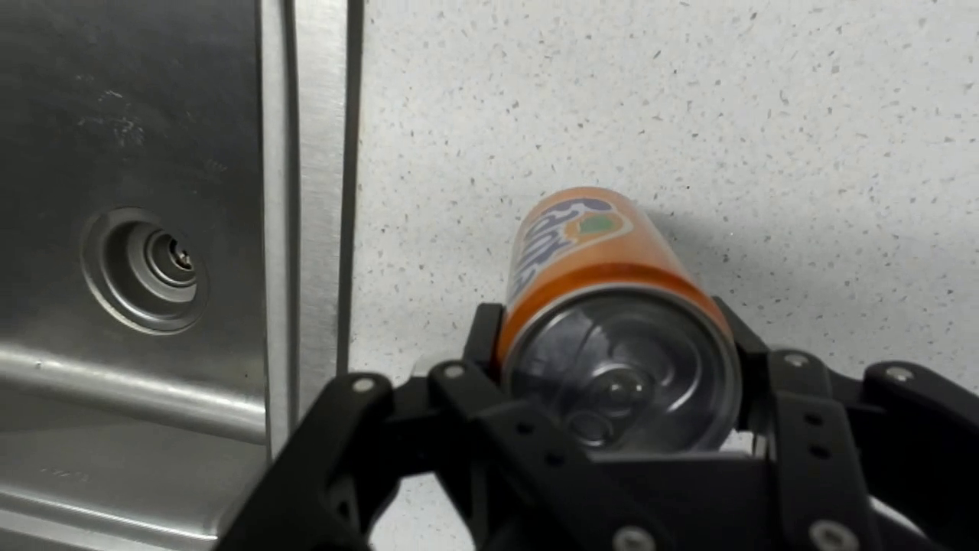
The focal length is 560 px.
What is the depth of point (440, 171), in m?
0.27
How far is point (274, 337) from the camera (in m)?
0.32
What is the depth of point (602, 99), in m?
0.25
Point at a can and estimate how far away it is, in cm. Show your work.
Position in the image: (616, 353)
Opposite edges: (503, 321), (725, 321)
Size in the image = 725 - 503 = 222 px
True size ≈ 5.2 cm
Distance from the camera = focal length * true size / size in the image = 560 * 5.2 / 222 = 13.1 cm
